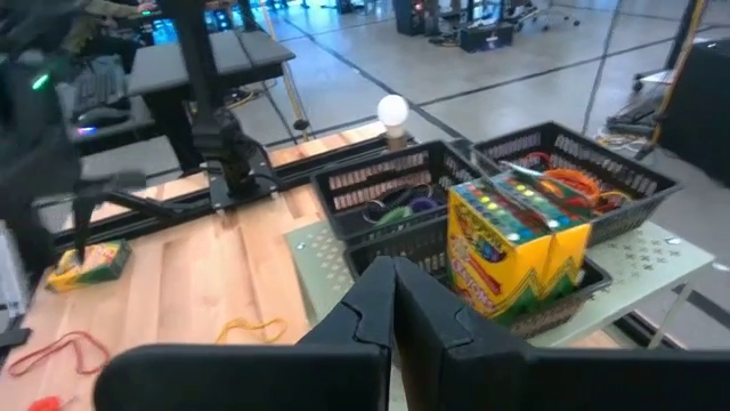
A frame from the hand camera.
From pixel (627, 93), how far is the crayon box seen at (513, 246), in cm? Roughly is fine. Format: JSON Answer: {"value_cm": 342}
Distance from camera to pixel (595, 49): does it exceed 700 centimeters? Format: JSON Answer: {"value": false}
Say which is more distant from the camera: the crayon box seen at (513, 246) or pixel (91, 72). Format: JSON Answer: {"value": "pixel (91, 72)"}
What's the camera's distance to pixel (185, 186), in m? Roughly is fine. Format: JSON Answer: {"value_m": 0.79}
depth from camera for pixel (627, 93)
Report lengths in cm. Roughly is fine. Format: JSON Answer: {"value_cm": 284}
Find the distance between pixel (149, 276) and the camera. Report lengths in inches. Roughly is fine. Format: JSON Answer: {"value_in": 23}
